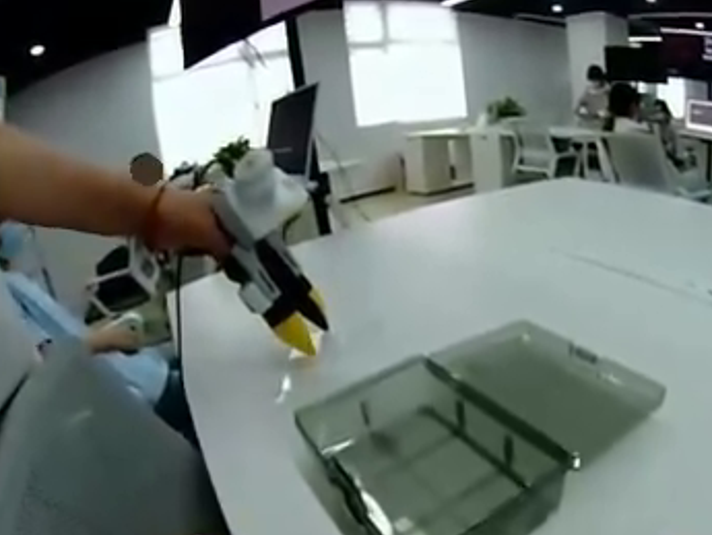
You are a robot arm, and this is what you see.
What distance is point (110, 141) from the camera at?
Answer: 429.5cm.
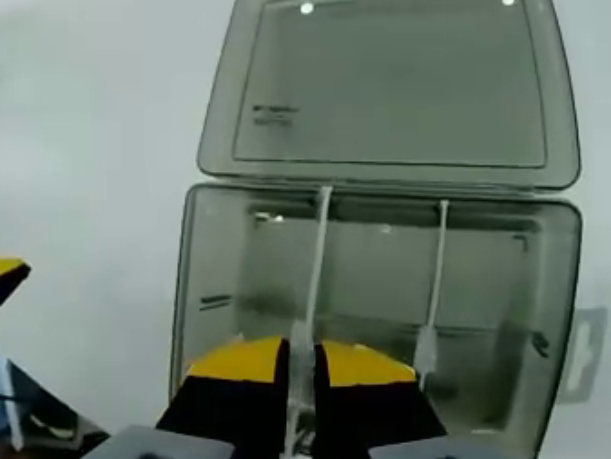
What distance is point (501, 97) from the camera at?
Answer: 14.0cm.
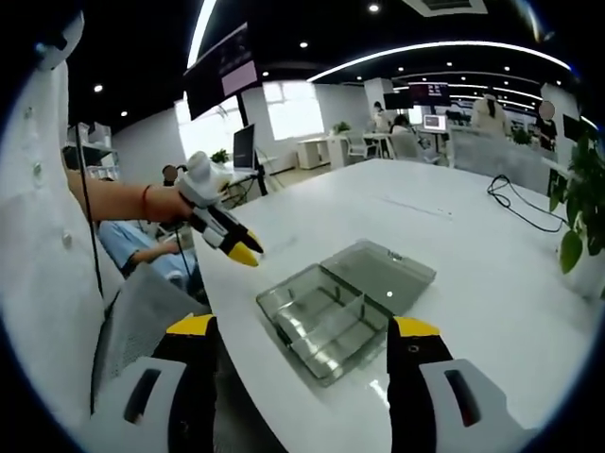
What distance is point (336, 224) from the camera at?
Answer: 53.5cm.
